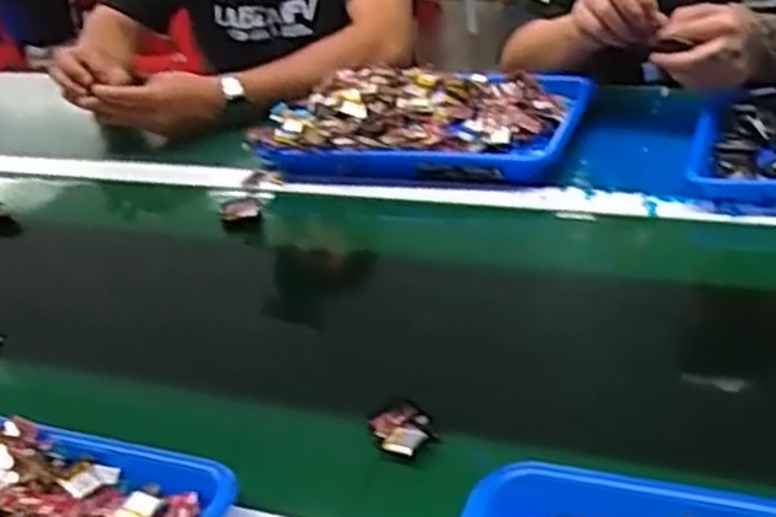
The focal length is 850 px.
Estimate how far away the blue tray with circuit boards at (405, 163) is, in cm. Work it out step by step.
Opposite edges: (266, 165), (593, 84)
True size ≈ 36.8 cm
Size in pixels = √((593 - 266)² + (165 - 84)²) = 337 px
Distance = focal length · true size / size in pixels = 850 · 36.8 / 337 = 92.8 cm
